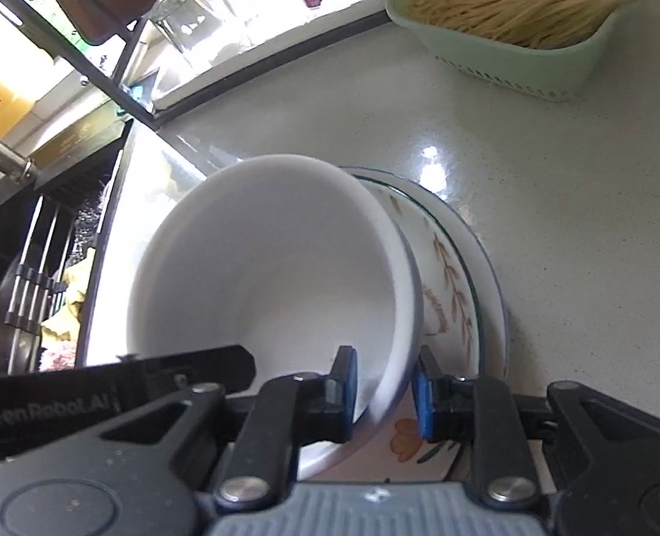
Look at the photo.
lens-to-pixel column 80, row 126 distance - 56.8 cm
pixel column 479, row 344 observed depth - 15.8 cm
pixel column 314, row 136 z-depth - 31.6 cm
pixel column 461, row 4 range from camera - 22.8 cm
dist pixel column 314, row 136 to pixel column 80, row 126 - 45.0 cm
pixel column 622, row 123 camera depth - 20.9 cm
pixel column 118, row 78 z-depth - 38.4 cm
